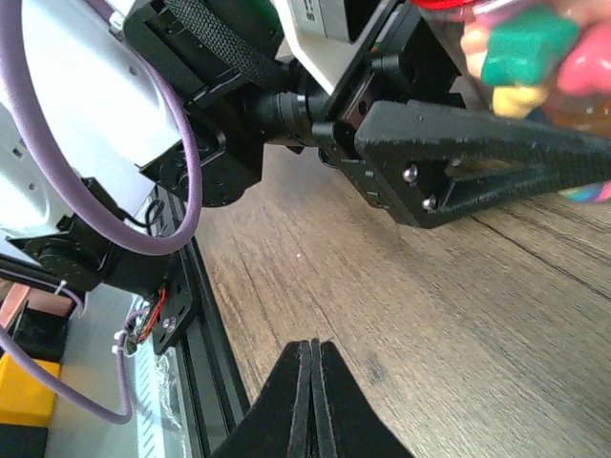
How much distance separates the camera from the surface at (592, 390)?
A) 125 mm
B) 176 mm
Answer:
A)
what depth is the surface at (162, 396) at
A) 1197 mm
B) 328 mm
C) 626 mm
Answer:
B)
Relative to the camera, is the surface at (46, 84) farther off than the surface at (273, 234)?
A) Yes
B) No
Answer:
B)
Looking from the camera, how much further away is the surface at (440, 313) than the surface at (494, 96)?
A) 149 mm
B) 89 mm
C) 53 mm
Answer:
C)
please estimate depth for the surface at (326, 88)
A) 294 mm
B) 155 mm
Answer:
B)
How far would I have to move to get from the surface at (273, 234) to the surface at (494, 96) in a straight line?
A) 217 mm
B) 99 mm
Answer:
A)
